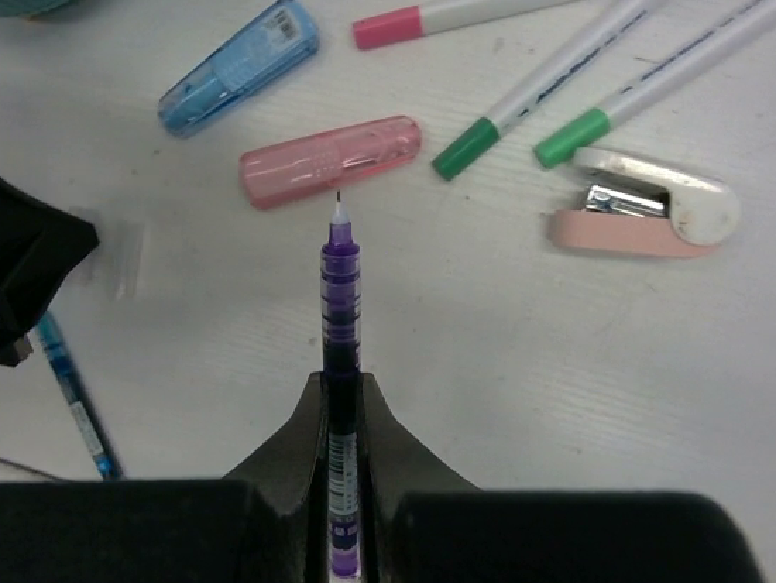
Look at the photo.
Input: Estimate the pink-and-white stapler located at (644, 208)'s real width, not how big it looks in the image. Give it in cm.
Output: Around 3.8 cm.
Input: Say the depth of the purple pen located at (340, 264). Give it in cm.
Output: Around 12.9 cm.
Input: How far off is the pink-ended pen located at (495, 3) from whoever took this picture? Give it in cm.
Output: Around 23.8 cm.
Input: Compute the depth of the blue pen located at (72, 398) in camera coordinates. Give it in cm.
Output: Around 29.4 cm.
